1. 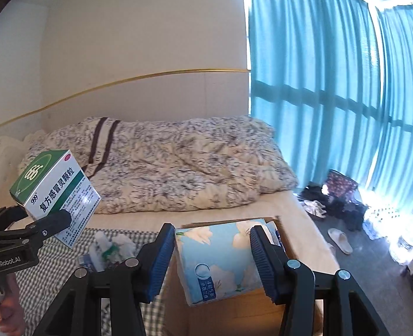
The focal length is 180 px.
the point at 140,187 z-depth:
27.7 inches
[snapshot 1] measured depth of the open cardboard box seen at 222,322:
10.9 inches
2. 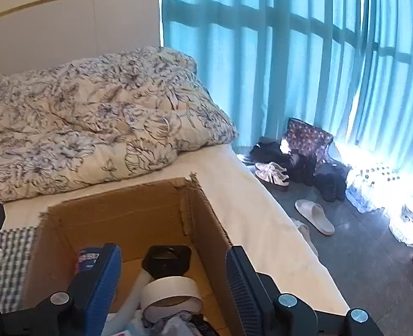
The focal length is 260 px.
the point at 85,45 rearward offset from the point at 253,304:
39.2 inches
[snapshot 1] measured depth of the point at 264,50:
45.9 inches
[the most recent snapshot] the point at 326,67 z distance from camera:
66.0 inches
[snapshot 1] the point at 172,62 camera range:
46.3 inches
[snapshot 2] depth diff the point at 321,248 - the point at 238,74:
-11.6 inches
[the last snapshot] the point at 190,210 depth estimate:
14.9 inches
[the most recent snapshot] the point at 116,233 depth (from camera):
14.5 inches
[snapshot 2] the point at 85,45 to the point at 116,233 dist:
43.7 inches
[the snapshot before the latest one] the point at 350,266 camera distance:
33.3 inches
